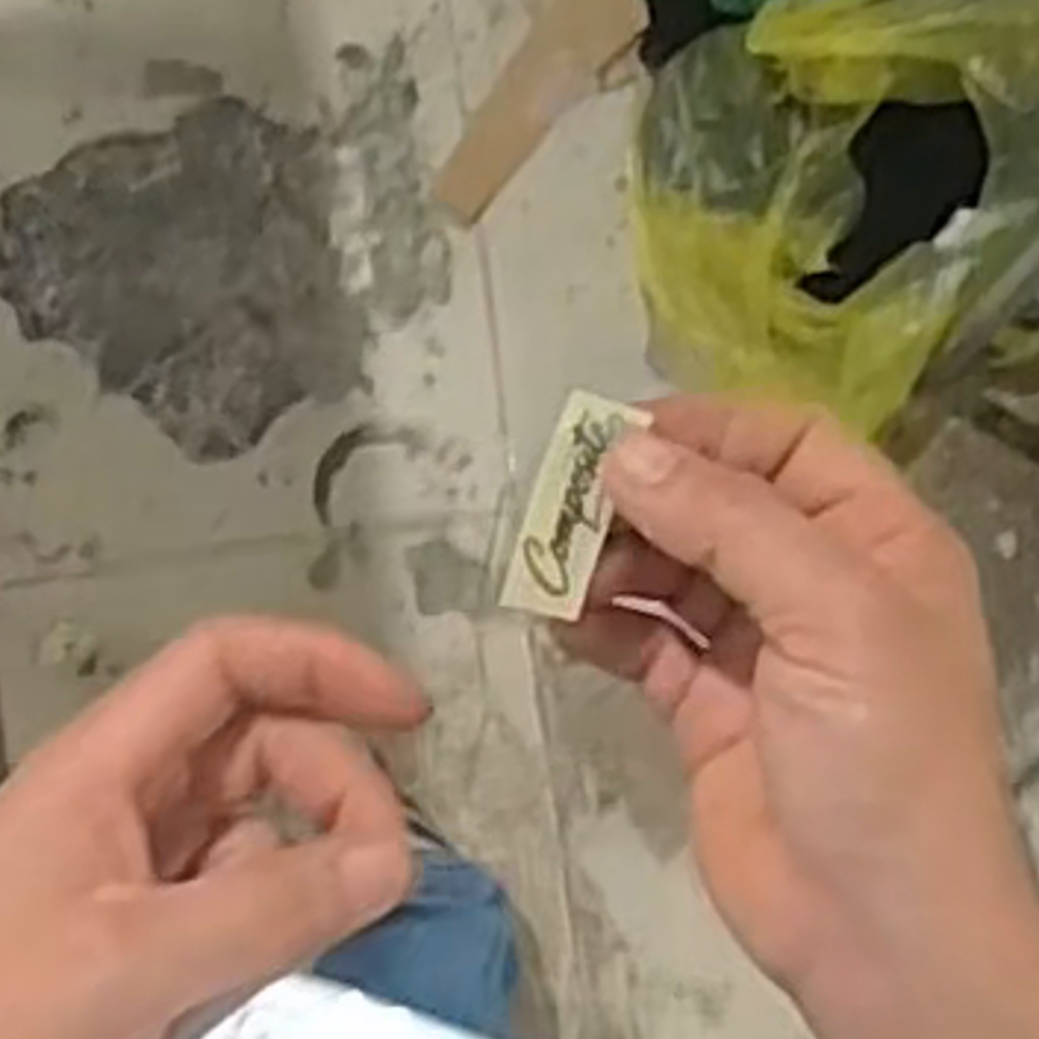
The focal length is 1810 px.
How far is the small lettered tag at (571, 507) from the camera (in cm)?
40.2
